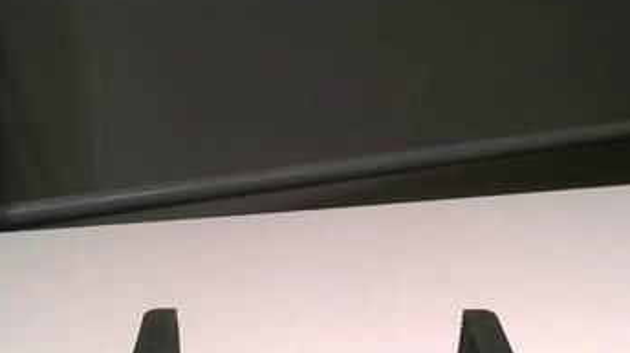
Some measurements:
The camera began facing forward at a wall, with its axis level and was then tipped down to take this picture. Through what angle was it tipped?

~26°

